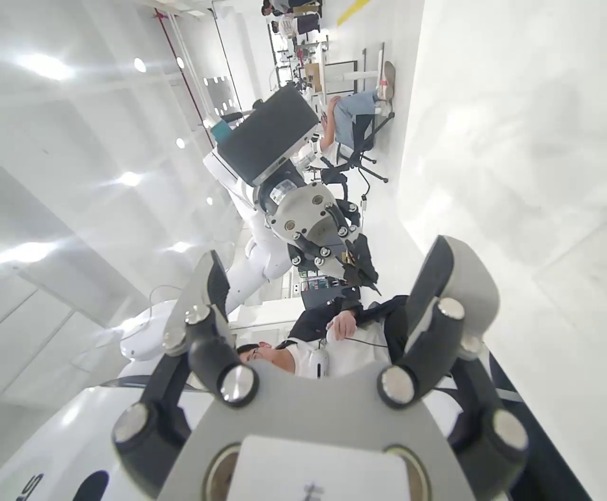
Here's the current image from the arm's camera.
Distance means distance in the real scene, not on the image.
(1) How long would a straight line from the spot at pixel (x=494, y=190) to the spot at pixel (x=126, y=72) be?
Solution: 661.5 cm
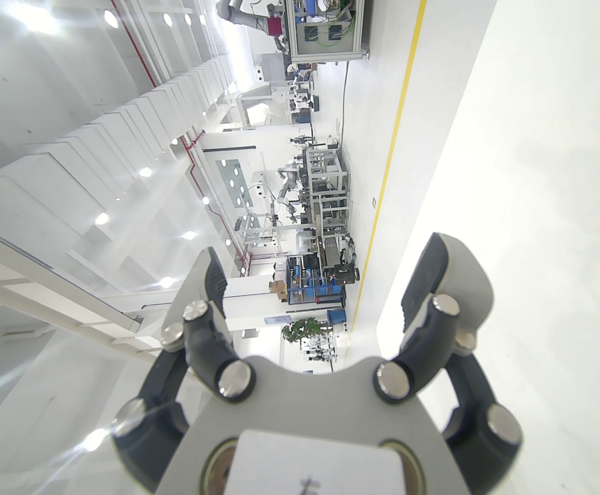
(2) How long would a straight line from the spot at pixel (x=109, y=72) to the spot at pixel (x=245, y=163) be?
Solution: 303.6 cm
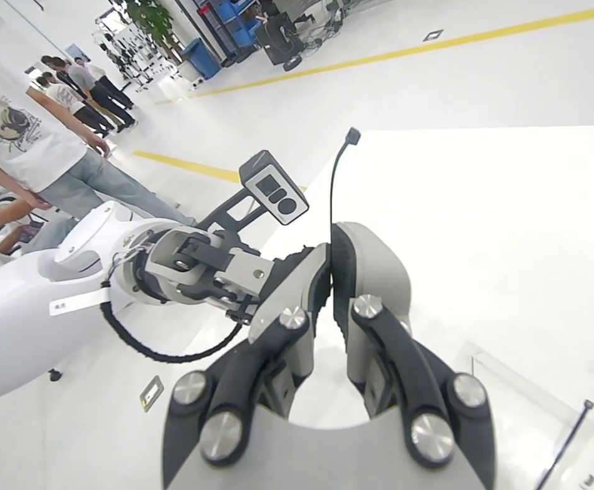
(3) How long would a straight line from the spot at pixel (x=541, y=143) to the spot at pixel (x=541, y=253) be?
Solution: 18.6 cm
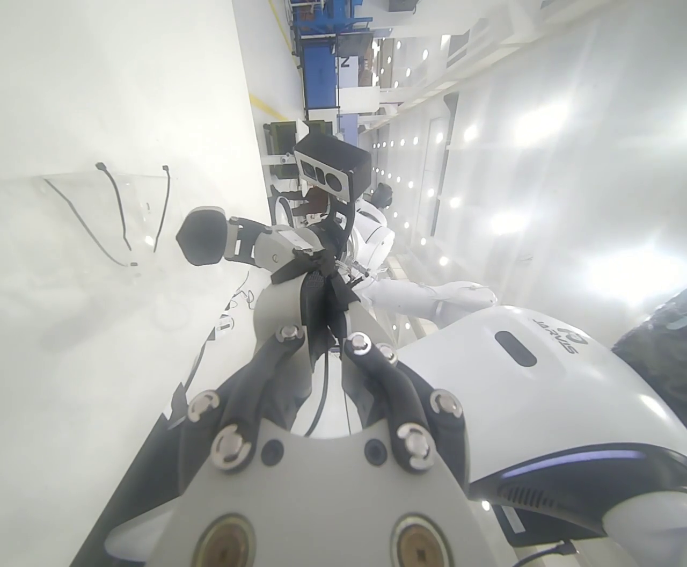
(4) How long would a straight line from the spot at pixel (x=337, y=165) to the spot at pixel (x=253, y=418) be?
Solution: 18.6 cm
